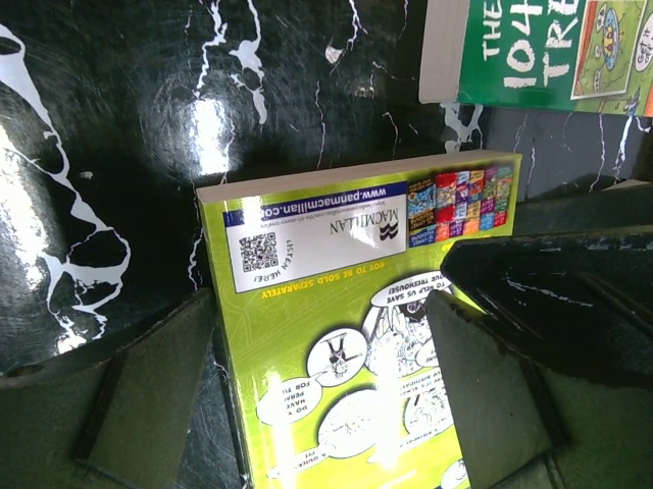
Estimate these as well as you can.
**What's the distance to the lime-green cartoon paperback near (347, 306) from the camera position?**
151 millimeters

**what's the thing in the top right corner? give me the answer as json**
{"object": "green book"}

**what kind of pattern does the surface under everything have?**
It has a black marble look with jagged white veins running through it.

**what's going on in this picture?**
A gripper is positioned over a book lying upside down to the camera on a dark, white-veined surface, with part of another book at the top right.

**Can you estimate how far the lime-green cartoon paperback near (347, 306) is from pixel (609, 362)?**
82 millimeters

**Any idea how far pixel (199, 236) is from pixel (254, 61)?**
63 millimeters

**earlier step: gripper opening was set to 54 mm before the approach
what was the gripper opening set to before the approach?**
54 mm

